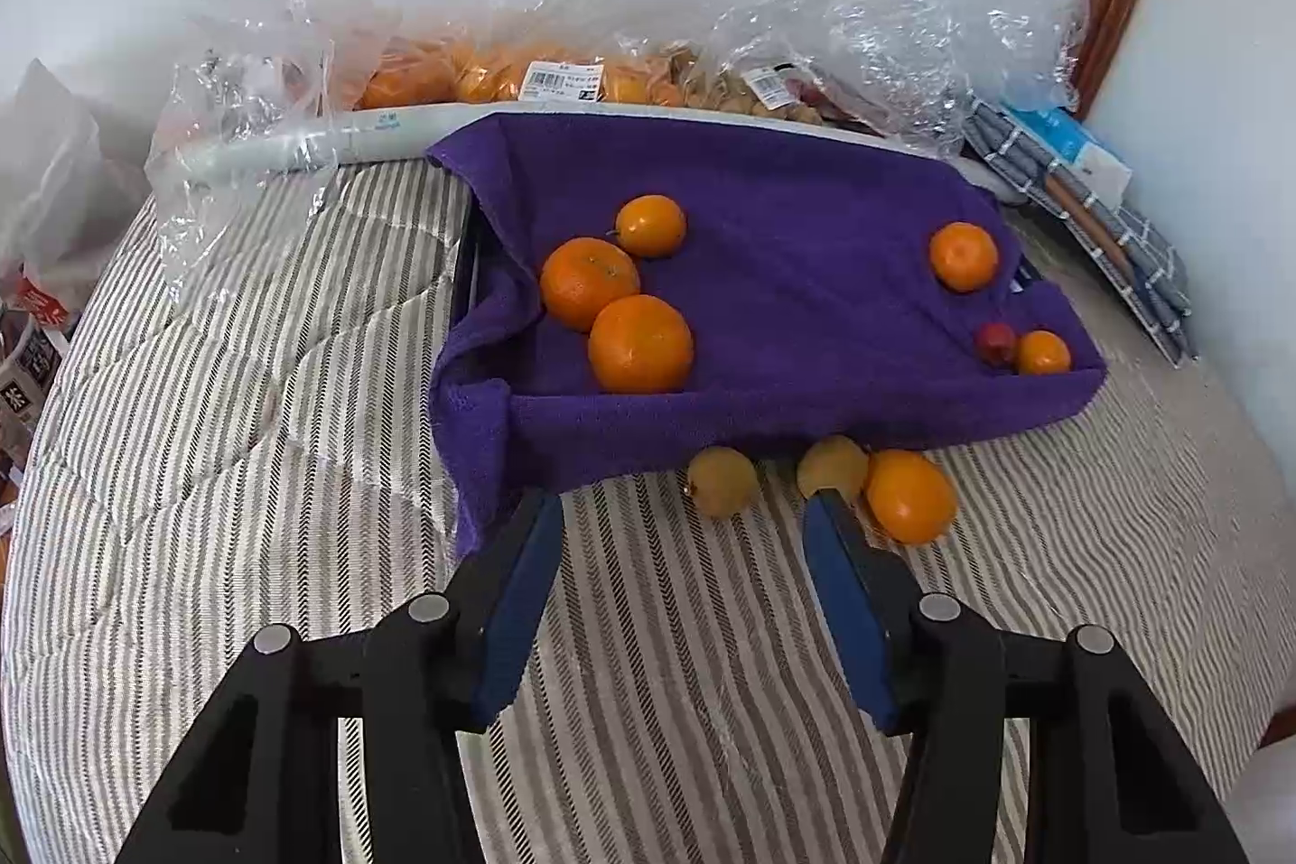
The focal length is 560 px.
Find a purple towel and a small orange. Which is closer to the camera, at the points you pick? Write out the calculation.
Purple towel: at (825, 324), depth ≈ 26.3 cm
Small orange: at (583, 275), depth ≈ 21.5 cm
Depths: 21.5 < 26.3
Answer: small orange
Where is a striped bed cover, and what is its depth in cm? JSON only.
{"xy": [237, 467], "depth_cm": 16.2}
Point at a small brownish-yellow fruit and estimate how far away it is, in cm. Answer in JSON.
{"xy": [834, 463], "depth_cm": 19.5}
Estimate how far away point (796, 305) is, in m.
0.267
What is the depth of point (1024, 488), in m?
0.226
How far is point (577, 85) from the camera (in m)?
0.351
